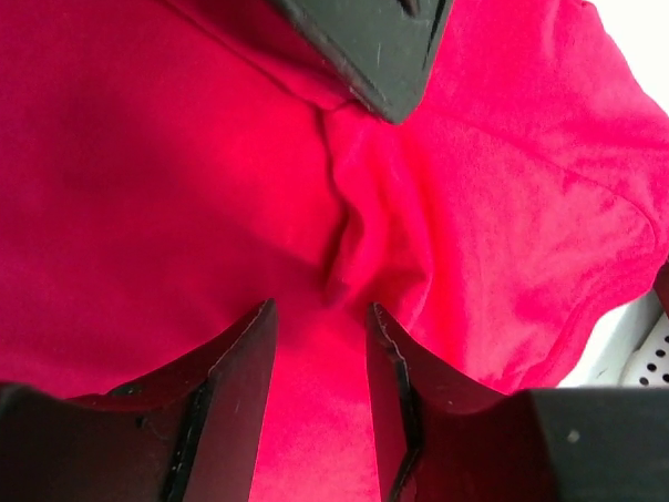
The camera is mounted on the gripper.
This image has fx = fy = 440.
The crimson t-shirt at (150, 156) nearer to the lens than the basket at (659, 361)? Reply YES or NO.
YES.

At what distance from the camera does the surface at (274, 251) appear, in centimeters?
14.3cm.

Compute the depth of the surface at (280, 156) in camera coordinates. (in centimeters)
13.4cm.

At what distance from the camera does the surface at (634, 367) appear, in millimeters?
302mm.

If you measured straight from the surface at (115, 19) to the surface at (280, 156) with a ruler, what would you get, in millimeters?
53mm.

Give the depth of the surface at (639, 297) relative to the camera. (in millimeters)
262mm.

